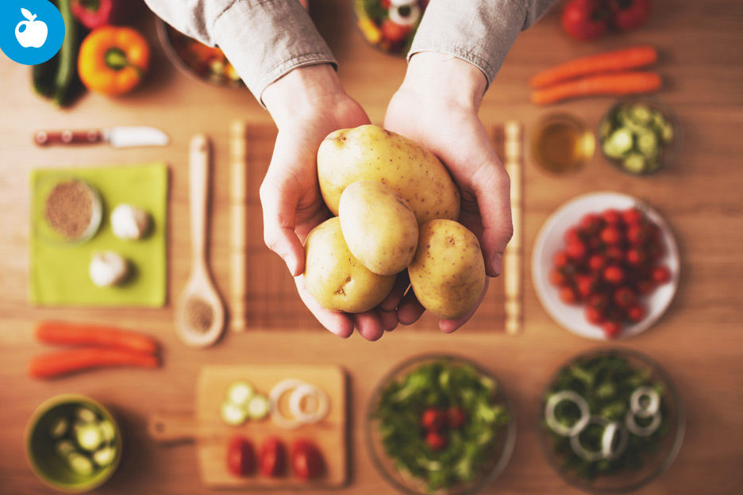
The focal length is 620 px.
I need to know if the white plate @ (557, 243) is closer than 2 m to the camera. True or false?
true

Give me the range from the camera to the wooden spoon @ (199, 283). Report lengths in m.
0.881 m

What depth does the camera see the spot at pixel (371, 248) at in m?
0.477 m

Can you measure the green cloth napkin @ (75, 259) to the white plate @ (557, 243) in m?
0.694 m

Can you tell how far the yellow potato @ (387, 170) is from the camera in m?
0.519 m

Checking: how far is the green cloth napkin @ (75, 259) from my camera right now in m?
0.905 m

